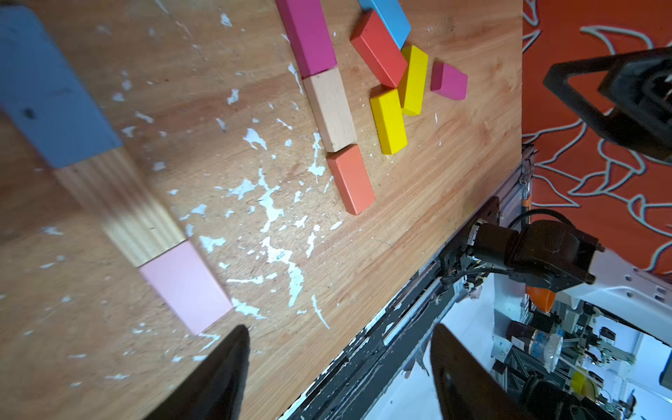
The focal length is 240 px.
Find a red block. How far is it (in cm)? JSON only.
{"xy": [374, 44], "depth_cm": 21.5}
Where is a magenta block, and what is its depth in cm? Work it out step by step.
Position in the image: (302, 15)
Edges: (289, 39), (327, 27)
Size in the image = sqrt((327 - 289)^2 + (39 - 27)^2) = 40 px
True size: about 3.1 cm
Distance from the camera = focal length * true size / size in the image = 240 * 3.1 / 40 = 18.6 cm
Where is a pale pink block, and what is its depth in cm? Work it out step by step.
Position in the image: (178, 274)
Edges: (162, 254), (215, 321)
Size in the image = sqrt((215 - 162)^2 + (321 - 254)^2) = 85 px
True size: about 5.8 cm
Distance from the camera = focal length * true size / size in the image = 240 * 5.8 / 85 = 16.4 cm
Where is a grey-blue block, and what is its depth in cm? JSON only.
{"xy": [87, 137], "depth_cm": 11.7}
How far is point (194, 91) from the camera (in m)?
0.152
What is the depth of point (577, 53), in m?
0.440
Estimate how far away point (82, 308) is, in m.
0.137
